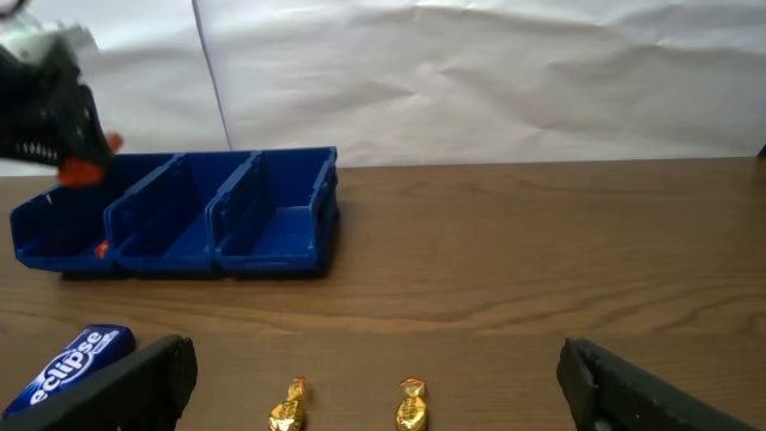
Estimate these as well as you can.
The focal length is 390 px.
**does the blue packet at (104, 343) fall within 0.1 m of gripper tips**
No

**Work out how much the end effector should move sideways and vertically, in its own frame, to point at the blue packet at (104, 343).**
Left 0.212 m / down 0.148 m

